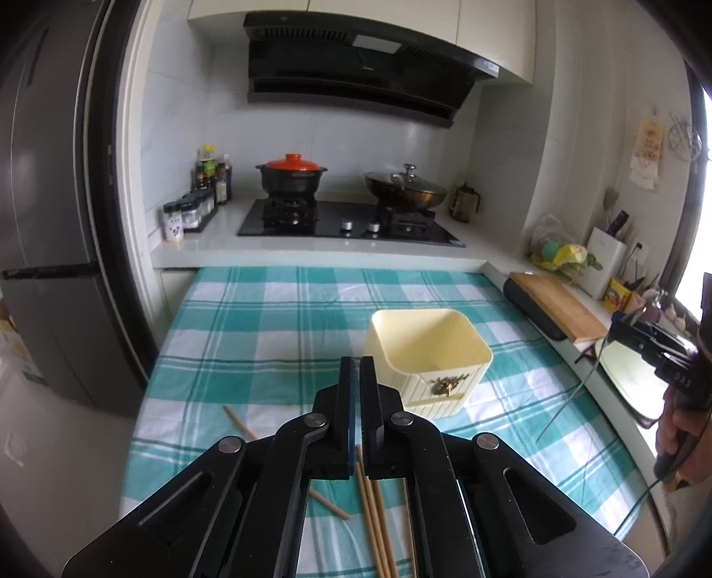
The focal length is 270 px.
[INFO] farther item, the teal checked tablecloth at 249,320 vs the spot at pixel 251,451: The teal checked tablecloth at 249,320.
[INFO] the spot at pixel 211,252 depth estimate: 65 cm.
[INFO] the cream square container at 427,356 z distance from camera: 47 cm.
